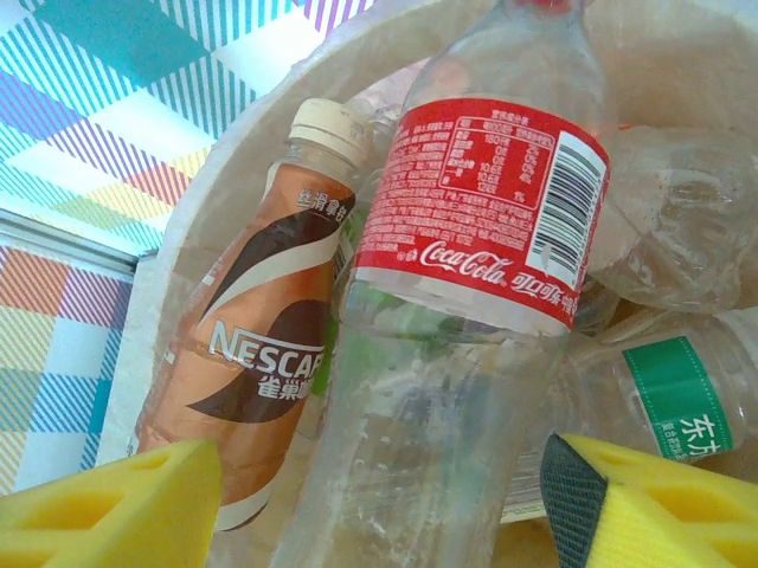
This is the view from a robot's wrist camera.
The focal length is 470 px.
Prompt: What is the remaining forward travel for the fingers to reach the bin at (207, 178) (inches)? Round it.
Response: Looks like 6 inches.

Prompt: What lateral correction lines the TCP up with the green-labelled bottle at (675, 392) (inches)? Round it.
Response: It's 3 inches right.

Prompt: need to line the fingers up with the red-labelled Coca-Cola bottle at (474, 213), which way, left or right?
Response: I'd say right.

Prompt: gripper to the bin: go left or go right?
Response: Pretty sure it's left.

